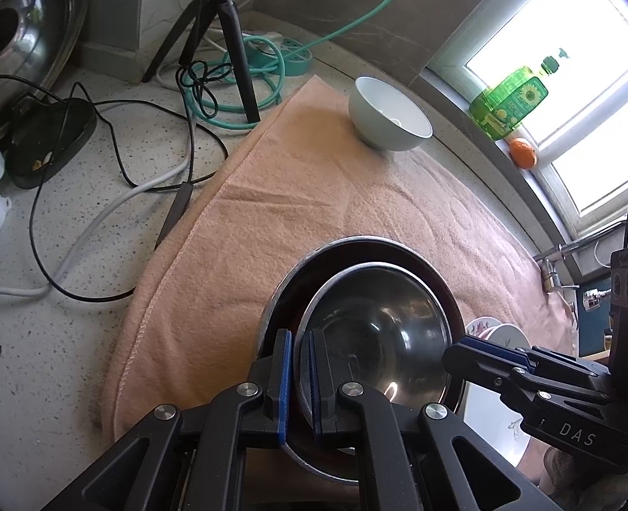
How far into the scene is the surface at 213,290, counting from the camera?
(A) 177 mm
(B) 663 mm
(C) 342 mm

A

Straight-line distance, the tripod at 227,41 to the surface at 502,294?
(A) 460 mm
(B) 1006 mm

A

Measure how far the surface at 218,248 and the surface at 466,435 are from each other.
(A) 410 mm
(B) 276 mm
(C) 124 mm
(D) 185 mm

D

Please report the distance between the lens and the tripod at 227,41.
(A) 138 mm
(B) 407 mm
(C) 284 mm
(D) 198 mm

D

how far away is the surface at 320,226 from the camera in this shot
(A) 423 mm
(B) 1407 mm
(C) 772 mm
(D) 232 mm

D

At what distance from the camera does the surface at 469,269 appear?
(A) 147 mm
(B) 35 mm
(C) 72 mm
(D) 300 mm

D

